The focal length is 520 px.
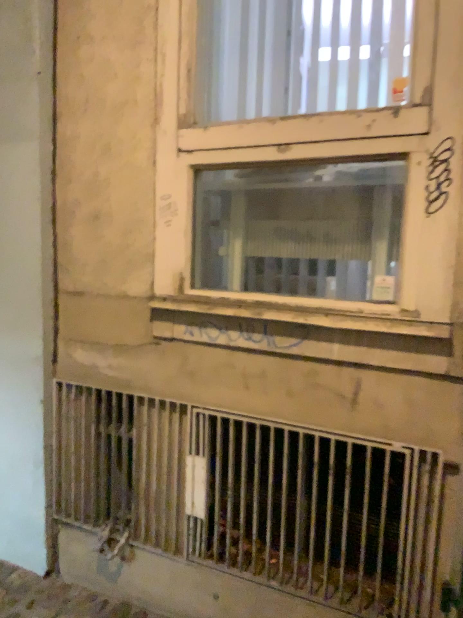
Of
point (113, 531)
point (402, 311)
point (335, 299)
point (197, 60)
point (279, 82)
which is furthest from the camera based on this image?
point (113, 531)

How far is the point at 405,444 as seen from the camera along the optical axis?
5.08 ft

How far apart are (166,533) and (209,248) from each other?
1159mm

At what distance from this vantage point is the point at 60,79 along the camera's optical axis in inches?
81.1

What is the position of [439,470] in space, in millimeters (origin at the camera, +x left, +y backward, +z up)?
(-620, -1541, -501)

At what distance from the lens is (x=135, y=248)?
1961 millimetres

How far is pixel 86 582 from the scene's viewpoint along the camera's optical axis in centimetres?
221

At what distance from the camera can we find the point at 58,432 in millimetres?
2217

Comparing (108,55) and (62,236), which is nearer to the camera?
(108,55)

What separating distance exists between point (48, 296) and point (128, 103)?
2.80ft

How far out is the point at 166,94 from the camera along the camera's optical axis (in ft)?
6.01

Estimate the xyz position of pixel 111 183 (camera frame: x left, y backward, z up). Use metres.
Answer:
(0.46, -1.99, 0.46)

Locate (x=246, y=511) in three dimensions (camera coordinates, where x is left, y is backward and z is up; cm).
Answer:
(-6, -200, -81)

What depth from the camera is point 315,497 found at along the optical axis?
1929 mm

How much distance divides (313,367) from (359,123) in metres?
0.76

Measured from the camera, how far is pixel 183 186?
6.07 feet

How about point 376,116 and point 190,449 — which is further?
point 190,449

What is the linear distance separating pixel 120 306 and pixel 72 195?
19.6 inches

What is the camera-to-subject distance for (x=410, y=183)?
4.94ft

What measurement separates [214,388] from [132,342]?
1.28ft

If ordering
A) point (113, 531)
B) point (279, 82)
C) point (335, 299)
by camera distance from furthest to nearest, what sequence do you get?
point (113, 531)
point (279, 82)
point (335, 299)

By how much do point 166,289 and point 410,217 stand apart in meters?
0.88
